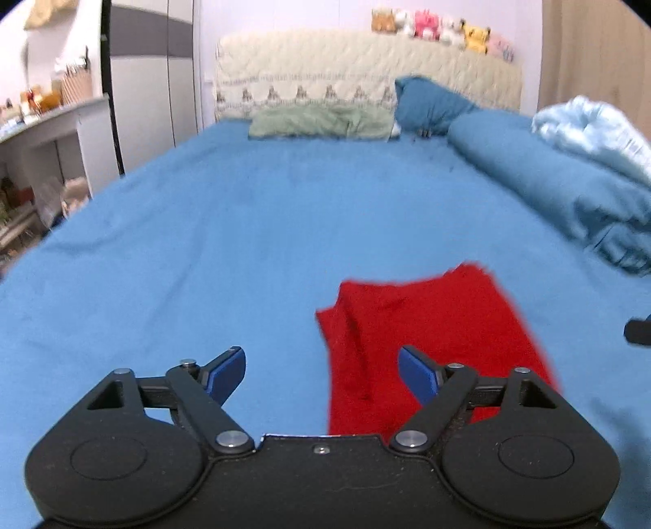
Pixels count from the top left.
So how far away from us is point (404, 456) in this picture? 0.056 metres
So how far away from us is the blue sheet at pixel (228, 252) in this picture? 0.430 metres
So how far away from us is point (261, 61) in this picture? 1.258 metres
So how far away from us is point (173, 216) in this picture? 0.523 metres
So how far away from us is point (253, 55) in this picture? 1.243 metres
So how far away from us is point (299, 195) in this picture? 0.606 metres
